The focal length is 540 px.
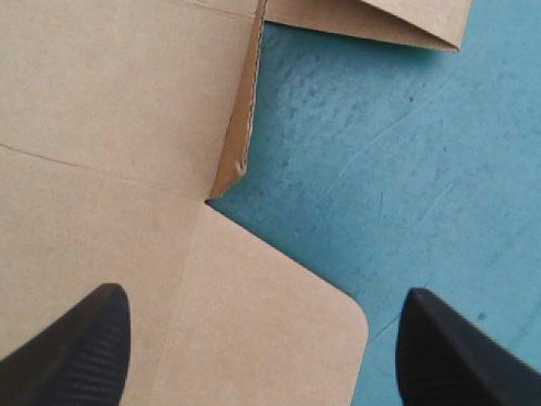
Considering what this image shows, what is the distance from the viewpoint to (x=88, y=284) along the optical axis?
289 mm

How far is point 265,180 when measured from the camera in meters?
0.288

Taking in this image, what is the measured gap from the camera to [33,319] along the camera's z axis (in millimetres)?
289

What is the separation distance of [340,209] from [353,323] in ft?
0.195

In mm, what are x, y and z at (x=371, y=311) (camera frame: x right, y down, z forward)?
(52, 56, 286)

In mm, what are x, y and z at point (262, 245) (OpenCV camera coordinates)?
(-4, 22, 287)

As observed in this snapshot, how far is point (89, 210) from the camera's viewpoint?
0.289 metres

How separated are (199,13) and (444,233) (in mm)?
175

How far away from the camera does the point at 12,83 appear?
0.958ft

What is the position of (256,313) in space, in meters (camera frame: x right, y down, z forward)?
(-0.008, 0.058, 0.287)

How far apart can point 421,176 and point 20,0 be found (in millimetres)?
238

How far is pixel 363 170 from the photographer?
0.287m

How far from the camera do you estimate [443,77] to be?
0.942ft

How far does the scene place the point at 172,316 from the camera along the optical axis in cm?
28.8

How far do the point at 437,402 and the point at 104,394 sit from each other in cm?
6.2

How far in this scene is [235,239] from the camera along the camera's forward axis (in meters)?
0.288

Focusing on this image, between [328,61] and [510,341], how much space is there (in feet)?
0.565

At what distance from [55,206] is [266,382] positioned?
145 millimetres
